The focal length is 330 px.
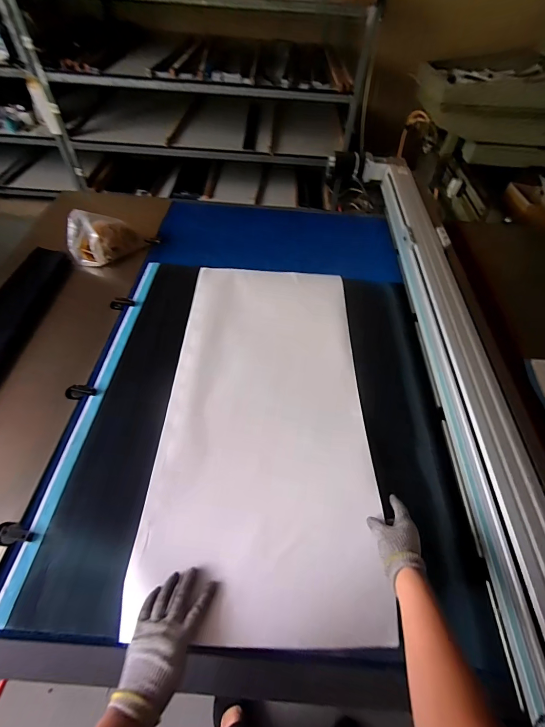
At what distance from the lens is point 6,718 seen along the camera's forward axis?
99.5cm

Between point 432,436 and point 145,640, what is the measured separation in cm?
67.3

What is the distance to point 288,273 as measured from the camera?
1.066 metres

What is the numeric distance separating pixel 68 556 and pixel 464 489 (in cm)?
74.2

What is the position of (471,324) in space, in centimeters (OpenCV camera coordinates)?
(46.9, -9.1, 77.4)

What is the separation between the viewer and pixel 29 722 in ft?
3.253

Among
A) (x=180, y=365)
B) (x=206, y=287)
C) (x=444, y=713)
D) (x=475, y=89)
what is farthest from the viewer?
(x=475, y=89)

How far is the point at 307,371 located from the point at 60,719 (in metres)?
1.315

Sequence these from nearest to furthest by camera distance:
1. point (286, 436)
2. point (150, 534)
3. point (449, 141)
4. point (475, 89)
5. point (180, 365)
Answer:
point (150, 534)
point (286, 436)
point (180, 365)
point (475, 89)
point (449, 141)

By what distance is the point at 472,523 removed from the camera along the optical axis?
59.9cm

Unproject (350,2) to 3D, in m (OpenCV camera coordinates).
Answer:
(0.379, -1.749, 1.591)

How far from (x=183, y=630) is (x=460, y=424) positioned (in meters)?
0.602

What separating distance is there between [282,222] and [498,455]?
106.5cm

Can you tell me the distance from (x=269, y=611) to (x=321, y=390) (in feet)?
1.477

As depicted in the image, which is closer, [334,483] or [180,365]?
[334,483]

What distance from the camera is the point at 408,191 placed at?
1.164 metres

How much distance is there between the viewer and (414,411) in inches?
34.08

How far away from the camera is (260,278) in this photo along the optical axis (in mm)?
1041

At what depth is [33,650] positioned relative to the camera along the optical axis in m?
0.549

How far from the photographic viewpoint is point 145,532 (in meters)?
0.604

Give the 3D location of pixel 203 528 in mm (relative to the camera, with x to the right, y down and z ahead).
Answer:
(-130, 311, 618)

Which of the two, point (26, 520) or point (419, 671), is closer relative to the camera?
point (419, 671)

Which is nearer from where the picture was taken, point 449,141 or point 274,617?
point 274,617
